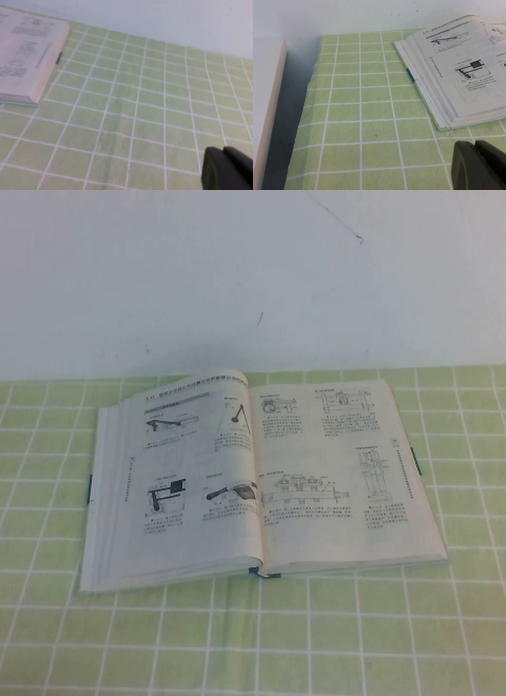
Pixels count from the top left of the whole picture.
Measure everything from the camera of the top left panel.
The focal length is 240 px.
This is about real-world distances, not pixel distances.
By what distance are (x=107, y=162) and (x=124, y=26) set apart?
378 mm

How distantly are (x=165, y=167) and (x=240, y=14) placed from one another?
1.353 feet

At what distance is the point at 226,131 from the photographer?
1.339ft

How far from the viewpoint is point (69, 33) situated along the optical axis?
21.29 inches

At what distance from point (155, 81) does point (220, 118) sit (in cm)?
13.8

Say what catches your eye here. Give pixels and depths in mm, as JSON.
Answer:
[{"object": "book", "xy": [27, 51], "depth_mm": 429}]

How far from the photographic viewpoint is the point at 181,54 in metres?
0.575

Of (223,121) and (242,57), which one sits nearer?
(223,121)

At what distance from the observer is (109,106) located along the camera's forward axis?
39.7 centimetres

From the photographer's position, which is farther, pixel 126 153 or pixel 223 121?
pixel 223 121

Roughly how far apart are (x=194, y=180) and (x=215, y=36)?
0.392 meters

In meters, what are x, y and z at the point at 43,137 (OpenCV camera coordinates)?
(-0.110, 0.050, 0.327)

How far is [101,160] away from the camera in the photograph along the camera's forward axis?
0.318m

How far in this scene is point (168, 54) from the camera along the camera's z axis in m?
0.565

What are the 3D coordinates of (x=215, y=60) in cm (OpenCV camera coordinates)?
(21.8, -9.8, 58.8)

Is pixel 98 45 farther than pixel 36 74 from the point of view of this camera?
Yes

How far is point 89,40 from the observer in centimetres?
53.9

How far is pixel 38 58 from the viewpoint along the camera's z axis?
0.423 metres
